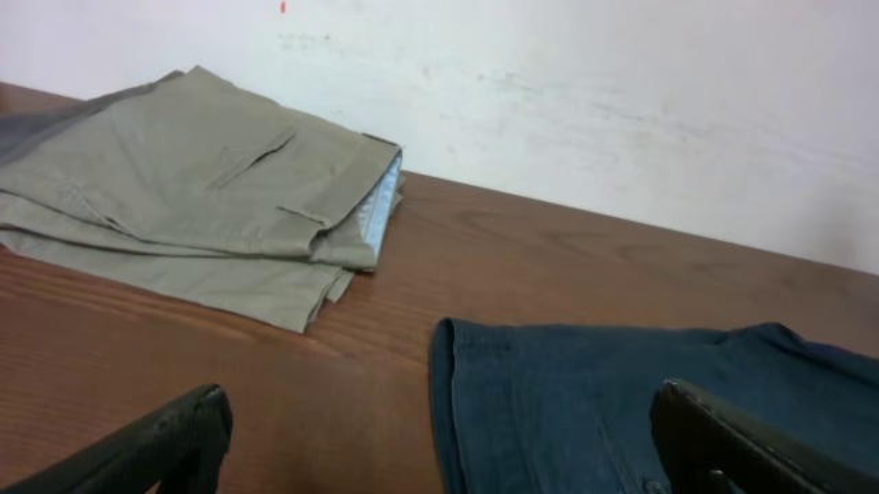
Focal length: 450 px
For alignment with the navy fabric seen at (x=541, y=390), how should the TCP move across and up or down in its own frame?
right by 7.0 cm; down by 15.6 cm
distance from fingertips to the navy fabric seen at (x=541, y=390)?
23.8 cm
